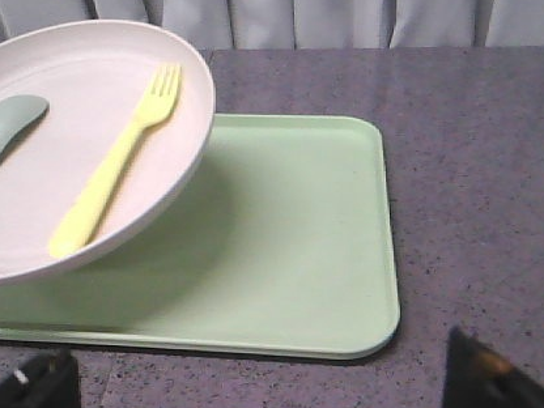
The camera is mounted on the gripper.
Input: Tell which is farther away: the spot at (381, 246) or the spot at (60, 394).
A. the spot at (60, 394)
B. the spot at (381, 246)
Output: B
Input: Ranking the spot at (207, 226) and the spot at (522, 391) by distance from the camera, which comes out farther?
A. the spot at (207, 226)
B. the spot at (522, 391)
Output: A
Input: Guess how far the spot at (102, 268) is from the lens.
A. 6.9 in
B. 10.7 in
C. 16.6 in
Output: C
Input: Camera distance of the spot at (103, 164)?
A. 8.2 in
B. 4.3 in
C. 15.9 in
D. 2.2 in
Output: C
